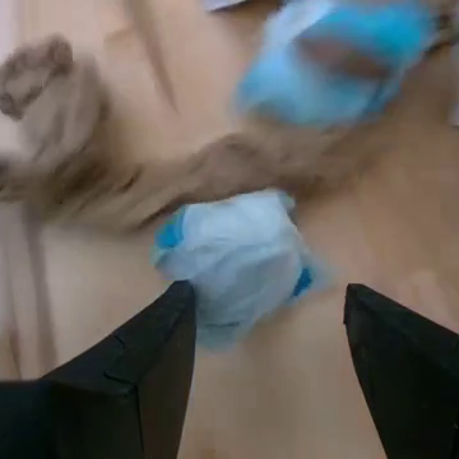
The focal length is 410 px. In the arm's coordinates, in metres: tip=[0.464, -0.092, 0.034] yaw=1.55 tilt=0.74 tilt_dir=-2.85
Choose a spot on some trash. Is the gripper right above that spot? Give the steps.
Trash: at (228, 247)
Where the gripper would land: (293, 319)
Gap right in the image ≈ -0.013 m
Gap up in the image ≈ 0.018 m
Image right, in the arm's axes = (cos(yaw), sin(yaw)) = (cos(1.55), sin(1.55)) = (0.021, 1.000)
Image up, in the arm's axes = (-sin(yaw), cos(yaw)) = (-1.000, 0.021)
Move = gap right · image right + gap up · image up = -0.013 · (0.021, 1.000) + 0.018 · (-1.000, 0.021) = (-0.018, -0.013) m
New position = tip + move = (0.464, -0.092) + (-0.018, -0.013) = (0.446, -0.105) m
Length of the move = √((-0.018)² + (-0.013)²) = 0.022 m
Lined up (within 0.02 m)? 0.022 ≥ 0.02, so no
